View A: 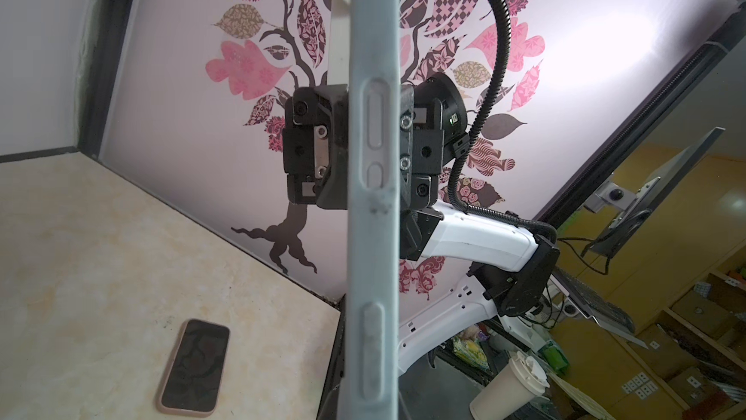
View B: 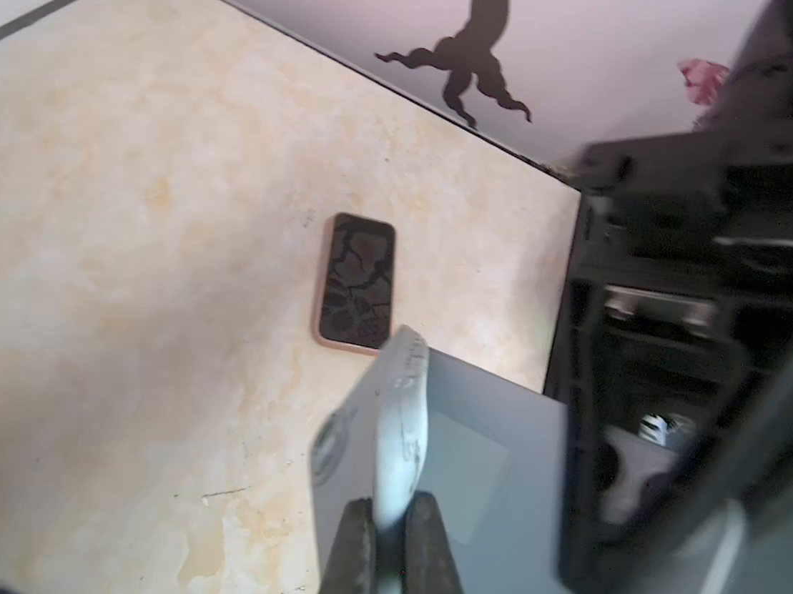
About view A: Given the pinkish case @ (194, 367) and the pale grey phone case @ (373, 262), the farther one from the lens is the pinkish case.
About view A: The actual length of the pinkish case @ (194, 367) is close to 14.4 cm.
